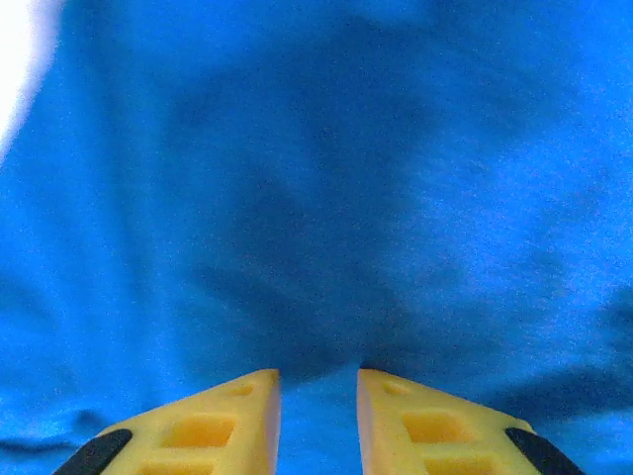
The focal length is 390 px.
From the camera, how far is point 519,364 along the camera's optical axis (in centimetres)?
8.0

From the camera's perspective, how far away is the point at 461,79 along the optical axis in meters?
0.059

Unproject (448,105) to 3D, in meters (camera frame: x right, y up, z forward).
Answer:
(0.021, 0.021, 0.061)

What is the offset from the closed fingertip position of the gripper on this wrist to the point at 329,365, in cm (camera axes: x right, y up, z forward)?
(0.3, 0.5, 0.3)

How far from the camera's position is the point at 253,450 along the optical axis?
6.0 cm

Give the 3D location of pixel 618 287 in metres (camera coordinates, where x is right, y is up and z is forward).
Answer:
(0.052, -0.008, 0.067)

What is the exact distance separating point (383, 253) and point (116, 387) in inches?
5.07

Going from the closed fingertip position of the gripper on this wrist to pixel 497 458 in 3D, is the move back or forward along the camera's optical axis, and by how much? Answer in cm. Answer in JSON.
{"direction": "back", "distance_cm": 3.6}

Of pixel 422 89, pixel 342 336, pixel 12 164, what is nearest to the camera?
pixel 422 89

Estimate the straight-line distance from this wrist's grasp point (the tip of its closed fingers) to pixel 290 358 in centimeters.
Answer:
1.1

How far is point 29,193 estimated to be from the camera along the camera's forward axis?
123mm

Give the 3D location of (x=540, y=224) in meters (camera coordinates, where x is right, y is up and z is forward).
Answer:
(0.038, 0.003, 0.066)

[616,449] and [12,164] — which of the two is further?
[12,164]

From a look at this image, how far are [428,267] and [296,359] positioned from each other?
1.74 inches

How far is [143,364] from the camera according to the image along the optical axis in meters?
0.133

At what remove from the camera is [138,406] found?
5.81 inches

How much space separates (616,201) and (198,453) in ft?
0.246

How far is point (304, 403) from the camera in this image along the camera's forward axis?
106 mm

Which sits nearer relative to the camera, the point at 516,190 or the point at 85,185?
the point at 516,190

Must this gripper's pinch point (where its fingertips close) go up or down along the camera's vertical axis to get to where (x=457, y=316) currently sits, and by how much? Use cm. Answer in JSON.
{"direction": "up", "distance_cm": 2.0}

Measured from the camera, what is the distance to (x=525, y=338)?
0.077 m

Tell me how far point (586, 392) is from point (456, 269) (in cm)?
3.8

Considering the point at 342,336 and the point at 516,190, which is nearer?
the point at 516,190

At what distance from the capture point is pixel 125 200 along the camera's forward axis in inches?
4.03

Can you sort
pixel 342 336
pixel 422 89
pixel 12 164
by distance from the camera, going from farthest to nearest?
pixel 12 164 > pixel 342 336 > pixel 422 89
